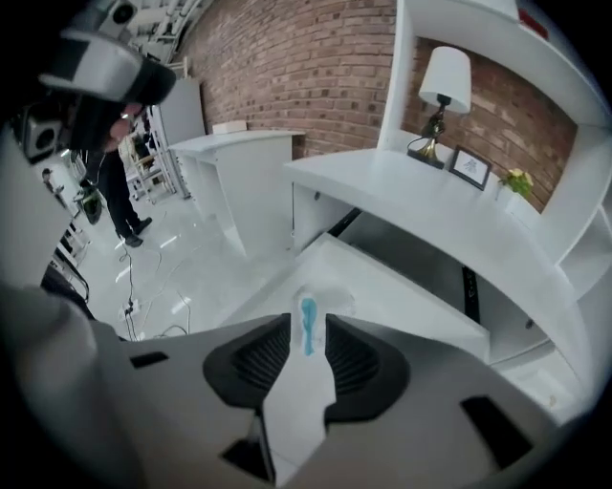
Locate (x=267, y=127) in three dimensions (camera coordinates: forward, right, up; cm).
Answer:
(89.2, -31.5, 87.5)

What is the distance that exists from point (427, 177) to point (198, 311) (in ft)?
3.223

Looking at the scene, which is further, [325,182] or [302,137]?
[302,137]

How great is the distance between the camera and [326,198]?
0.236 m

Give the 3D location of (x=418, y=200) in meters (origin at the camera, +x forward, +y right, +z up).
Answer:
(0.109, 0.099, 0.039)

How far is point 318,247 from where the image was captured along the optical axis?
232 millimetres

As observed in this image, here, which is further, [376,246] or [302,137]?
[302,137]

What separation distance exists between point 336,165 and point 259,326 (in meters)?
0.166

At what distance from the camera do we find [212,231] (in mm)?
1035

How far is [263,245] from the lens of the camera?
3.308 feet

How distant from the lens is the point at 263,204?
835 millimetres

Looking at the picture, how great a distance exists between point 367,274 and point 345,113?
2.598 ft

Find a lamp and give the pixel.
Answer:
(445, 91)

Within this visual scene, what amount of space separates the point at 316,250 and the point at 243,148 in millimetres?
640

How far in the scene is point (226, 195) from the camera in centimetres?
61.4

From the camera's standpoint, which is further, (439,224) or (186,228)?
(186,228)

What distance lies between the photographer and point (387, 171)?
164mm

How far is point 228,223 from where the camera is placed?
1045 mm
